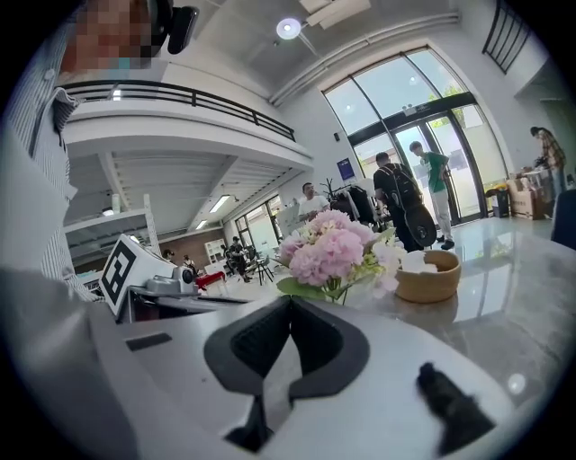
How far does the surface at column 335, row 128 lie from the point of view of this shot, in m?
The surface at column 335, row 128 sits about 2.795 m away.
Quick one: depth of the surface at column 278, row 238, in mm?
It's 4867 mm away.
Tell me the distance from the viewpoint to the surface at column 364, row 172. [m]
2.948 m or so.
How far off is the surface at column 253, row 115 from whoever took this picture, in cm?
The depth is 236.4 cm.
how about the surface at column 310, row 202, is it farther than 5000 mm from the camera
no
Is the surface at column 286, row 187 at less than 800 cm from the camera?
yes
